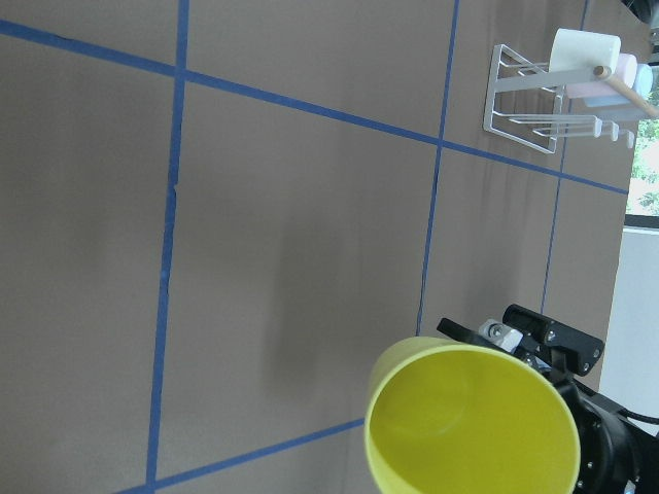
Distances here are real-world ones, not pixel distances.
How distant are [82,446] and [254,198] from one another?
0.281 metres

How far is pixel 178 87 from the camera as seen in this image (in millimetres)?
438

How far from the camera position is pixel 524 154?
854 mm

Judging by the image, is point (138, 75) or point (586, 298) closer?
point (138, 75)

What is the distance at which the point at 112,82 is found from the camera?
0.401m

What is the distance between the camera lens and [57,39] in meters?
0.371

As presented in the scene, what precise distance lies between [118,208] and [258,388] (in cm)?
25.2

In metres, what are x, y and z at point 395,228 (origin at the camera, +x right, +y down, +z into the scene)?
(0.090, -0.029, 0.657)

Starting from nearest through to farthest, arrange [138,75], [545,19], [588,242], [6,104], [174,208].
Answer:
[6,104] → [138,75] → [174,208] → [545,19] → [588,242]

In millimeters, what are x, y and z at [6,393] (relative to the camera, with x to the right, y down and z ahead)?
(-258, 115, 380)

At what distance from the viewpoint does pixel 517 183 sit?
852 mm

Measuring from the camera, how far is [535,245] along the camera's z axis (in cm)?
92.9

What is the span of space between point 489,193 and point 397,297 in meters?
0.261

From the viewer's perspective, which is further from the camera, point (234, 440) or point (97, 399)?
point (234, 440)

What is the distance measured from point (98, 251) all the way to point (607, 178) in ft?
3.639

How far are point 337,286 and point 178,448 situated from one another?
25.2cm

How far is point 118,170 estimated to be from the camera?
0.414 m

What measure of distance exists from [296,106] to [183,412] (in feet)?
1.123

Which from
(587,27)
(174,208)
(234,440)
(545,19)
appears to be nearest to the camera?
(174,208)

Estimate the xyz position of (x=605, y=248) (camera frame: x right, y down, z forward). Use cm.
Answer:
(67.1, -0.3, 116.4)

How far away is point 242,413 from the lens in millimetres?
531

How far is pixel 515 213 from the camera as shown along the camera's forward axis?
86.0cm

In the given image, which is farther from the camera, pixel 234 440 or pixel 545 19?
pixel 545 19
